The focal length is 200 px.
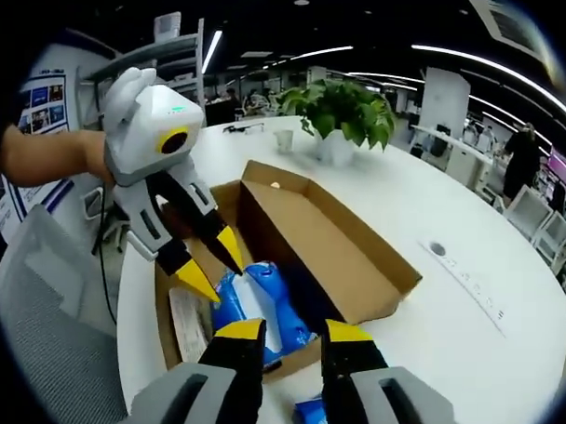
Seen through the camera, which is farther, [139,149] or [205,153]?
[205,153]

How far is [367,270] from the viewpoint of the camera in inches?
9.59

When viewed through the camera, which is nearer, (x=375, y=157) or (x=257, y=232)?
(x=257, y=232)

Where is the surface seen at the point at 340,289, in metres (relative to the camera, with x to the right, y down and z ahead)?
(0.055, 0.074, 0.172)

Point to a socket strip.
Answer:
(464,276)

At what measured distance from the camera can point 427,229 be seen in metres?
0.364

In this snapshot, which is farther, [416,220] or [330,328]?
[416,220]

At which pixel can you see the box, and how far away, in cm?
[357, 259], 26.1 cm

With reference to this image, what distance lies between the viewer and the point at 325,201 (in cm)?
37.8

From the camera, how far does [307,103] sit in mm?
538

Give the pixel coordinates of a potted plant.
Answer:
[343, 106]

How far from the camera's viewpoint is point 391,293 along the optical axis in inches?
8.34

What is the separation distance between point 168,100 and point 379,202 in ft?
1.558

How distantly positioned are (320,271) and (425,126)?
18.591ft

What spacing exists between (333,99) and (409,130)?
4759 millimetres

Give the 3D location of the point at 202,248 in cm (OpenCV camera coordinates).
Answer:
(-14.2, 6.3, 32.3)

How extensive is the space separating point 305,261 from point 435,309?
0.232 meters

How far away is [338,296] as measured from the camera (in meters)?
0.161

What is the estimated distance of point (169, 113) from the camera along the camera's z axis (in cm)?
10.2

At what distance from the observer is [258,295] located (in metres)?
0.193
